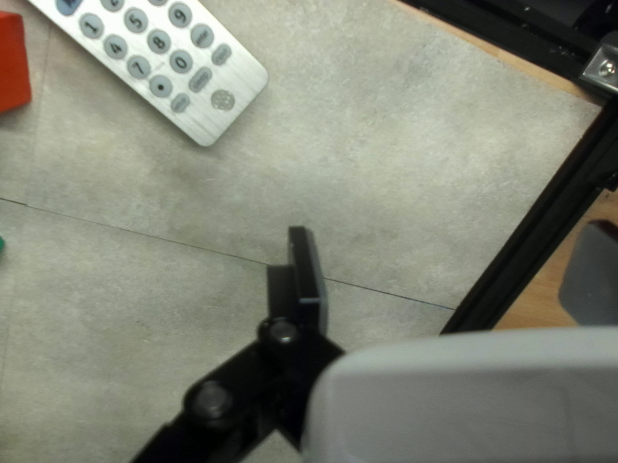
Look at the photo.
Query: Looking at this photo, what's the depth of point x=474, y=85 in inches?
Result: 10.1 inches.
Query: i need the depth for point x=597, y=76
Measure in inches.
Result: 10.0 inches.
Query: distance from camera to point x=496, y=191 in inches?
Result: 11.7 inches.
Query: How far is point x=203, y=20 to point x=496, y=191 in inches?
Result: 7.9 inches.
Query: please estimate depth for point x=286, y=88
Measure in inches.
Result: 9.4 inches.
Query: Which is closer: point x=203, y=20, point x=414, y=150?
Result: Point x=203, y=20.
